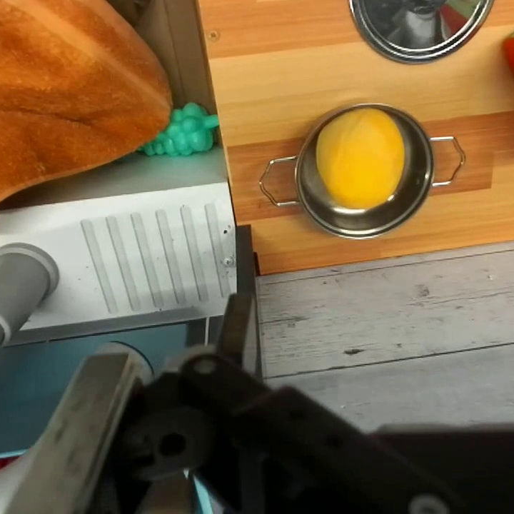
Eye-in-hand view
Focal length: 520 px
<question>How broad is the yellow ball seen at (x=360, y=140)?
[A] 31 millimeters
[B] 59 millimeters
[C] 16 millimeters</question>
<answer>[B]</answer>
